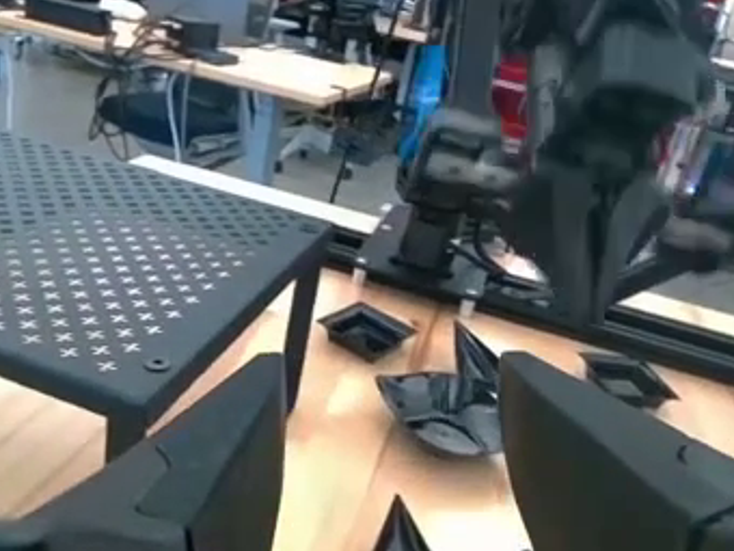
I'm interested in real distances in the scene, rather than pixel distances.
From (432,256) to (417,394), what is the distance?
0.22m

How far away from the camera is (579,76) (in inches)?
14.26

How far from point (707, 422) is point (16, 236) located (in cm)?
53.5

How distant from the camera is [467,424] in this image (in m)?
0.47

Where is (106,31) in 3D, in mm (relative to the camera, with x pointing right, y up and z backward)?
(-796, 744, -2081)

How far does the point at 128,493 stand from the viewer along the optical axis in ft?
0.20

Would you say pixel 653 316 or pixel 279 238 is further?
pixel 653 316

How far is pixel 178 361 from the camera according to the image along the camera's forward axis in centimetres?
26.0

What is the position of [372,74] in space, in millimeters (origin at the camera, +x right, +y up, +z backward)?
(15, 677, -2355)

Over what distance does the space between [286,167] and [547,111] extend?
10.303 ft

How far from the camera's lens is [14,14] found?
2.15m

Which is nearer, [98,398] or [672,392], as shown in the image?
[98,398]

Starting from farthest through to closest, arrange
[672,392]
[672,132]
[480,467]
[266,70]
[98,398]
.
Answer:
1. [266,70]
2. [672,392]
3. [480,467]
4. [672,132]
5. [98,398]

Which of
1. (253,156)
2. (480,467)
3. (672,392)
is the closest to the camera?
(480,467)

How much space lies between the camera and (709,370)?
2.153 ft

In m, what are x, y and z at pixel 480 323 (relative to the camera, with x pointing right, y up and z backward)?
(0.105, -0.045, -0.662)

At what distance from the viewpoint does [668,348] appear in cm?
66.0

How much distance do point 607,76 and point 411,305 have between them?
35.5 centimetres

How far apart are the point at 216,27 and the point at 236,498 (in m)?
2.24

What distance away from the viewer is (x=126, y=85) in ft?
7.88

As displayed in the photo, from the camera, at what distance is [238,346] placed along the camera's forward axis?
1.757ft

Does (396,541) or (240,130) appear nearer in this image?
(396,541)

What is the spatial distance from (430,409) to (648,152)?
0.716ft
